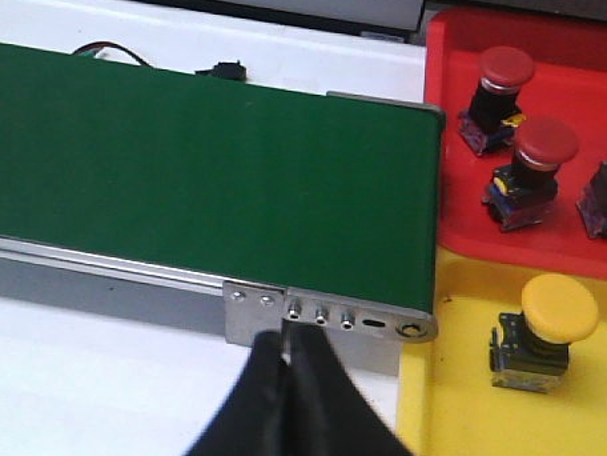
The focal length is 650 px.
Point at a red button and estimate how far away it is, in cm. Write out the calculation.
Position in the image: (507, 66)
Opposite edges: (479, 67), (534, 67)
Span in pixels = 534 - 479 = 55 px
Actual span ≈ 3.5 cm
Depth = focal length × actual span / span in pixels = 650 × 3.5 / 55 = 41.4 cm
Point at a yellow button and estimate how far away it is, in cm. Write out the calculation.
Position in the image: (561, 310)
Opposite edges: (522, 308), (597, 308)
Span in pixels = 597 - 522 = 75 px
Actual span ≈ 3.6 cm
Depth = focal length × actual span / span in pixels = 650 × 3.6 / 75 = 31.2 cm
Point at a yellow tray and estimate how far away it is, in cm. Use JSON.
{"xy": [605, 455], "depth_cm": 36.3}
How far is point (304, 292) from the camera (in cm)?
34.1
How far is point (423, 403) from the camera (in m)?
0.35
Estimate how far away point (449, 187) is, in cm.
47.5
